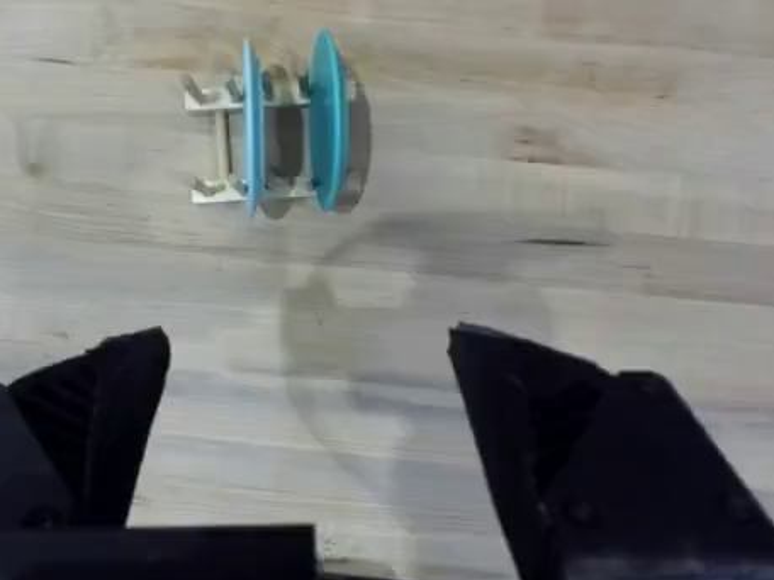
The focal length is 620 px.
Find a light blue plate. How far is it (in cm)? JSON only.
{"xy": [253, 77], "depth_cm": 36.8}
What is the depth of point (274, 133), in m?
0.470
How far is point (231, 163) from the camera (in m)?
0.472
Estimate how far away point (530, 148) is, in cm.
46.7
